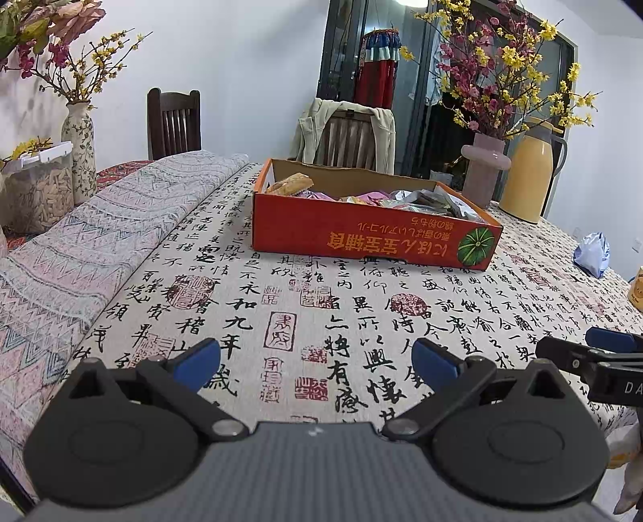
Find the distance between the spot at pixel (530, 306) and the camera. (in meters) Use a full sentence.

Along the camera's viewing axis, the spot at pixel (530, 306) is 0.311 meters out.

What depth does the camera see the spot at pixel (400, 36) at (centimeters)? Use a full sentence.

The spot at pixel (400, 36) sits 175.4 centimeters from the camera.

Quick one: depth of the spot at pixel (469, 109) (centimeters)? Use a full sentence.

From where the picture was taken, the spot at pixel (469, 109) is about 62.0 centimeters away.

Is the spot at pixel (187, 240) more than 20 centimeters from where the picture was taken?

yes

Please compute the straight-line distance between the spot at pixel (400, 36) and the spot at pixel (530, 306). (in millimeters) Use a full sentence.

The actual distance between the spot at pixel (400, 36) and the spot at pixel (530, 306) is close to 2359 millimeters.

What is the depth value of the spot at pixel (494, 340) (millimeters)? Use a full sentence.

From the lens, the spot at pixel (494, 340) is about 251 millimeters away.

